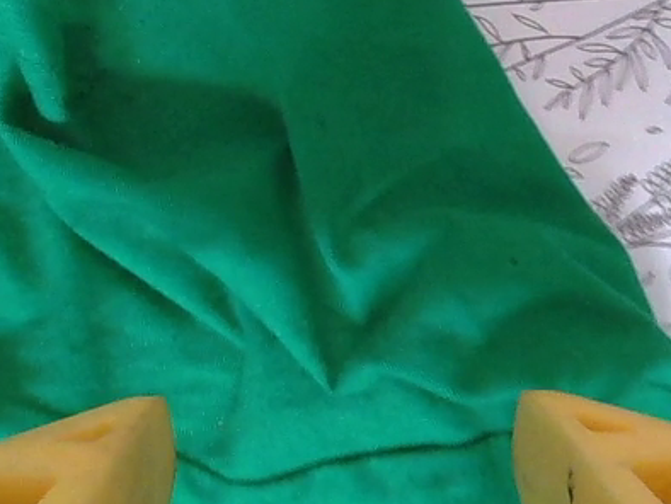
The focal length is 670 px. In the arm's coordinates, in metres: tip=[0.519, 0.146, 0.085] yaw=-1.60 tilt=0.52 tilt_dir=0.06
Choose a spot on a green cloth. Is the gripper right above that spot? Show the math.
Green cloth: at (215, 159)
Spot straight below the gripper: (353, 356)
Error right in the image ≈ -0.030 m
Error up in the image ≈ 0.044 m
Image right, in the arm's axes = (cos(yaw), sin(yaw)) = (cos(-1.60), sin(-1.60)) = (-0.029, -1.000)
Image up, in the arm's axes = (-sin(yaw), cos(yaw)) = (1.000, -0.029)
Move = error right · image right + error up · image up = -0.030 · (-0.029, -1.000) + 0.044 · (1.000, -0.029) = (0.045, 0.029) m
Target = tip + move = (0.519, 0.146) + (0.045, 0.029) = (0.564, 0.175) m
Length of the move = √(0.045² + 0.029²) = 0.054 m
Lined up (within 0.02 m)? 0.054 ≥ 0.02, so no
